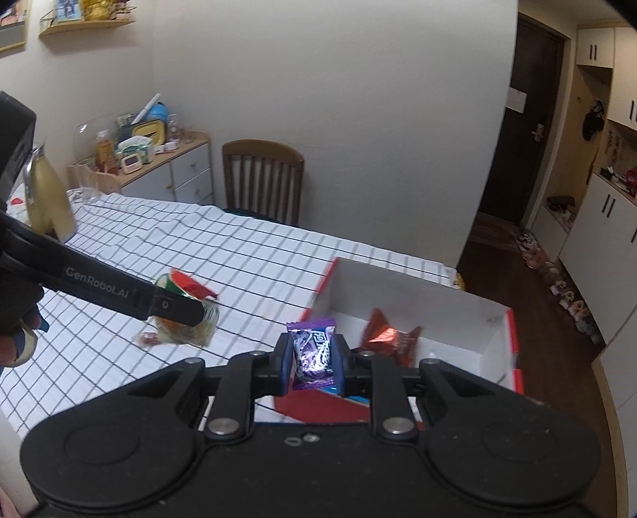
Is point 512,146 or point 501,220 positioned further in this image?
point 501,220

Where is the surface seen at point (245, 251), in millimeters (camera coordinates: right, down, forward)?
(-141, -43, 610)

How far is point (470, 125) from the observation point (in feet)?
3.176

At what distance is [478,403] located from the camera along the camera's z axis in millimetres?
60

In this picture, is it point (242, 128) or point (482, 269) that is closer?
point (242, 128)

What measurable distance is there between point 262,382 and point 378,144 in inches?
47.98

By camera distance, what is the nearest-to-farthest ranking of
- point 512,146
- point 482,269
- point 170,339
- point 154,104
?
1. point 170,339
2. point 154,104
3. point 482,269
4. point 512,146

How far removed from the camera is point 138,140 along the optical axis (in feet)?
3.103

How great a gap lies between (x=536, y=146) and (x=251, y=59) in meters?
2.660

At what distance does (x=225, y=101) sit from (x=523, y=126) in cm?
259.6

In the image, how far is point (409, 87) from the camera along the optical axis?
0.953 metres

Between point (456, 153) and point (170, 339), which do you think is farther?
point (456, 153)

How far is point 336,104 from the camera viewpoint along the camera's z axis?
107.3 cm

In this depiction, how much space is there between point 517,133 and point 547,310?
1.663 m

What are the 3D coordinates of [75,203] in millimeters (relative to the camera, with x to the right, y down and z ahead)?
(-772, -221, 717)

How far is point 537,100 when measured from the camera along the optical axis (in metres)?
1.806

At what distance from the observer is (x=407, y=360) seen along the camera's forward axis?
37.7 cm

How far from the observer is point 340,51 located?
3.051ft

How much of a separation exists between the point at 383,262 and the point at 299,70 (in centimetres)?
92.5

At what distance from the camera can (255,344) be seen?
42.8 centimetres

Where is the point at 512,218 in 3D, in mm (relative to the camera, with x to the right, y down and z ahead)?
(2087, -559, 2552)

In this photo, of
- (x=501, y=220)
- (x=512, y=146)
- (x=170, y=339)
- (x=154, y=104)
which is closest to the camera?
(x=170, y=339)

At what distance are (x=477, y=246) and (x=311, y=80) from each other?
6.206 ft
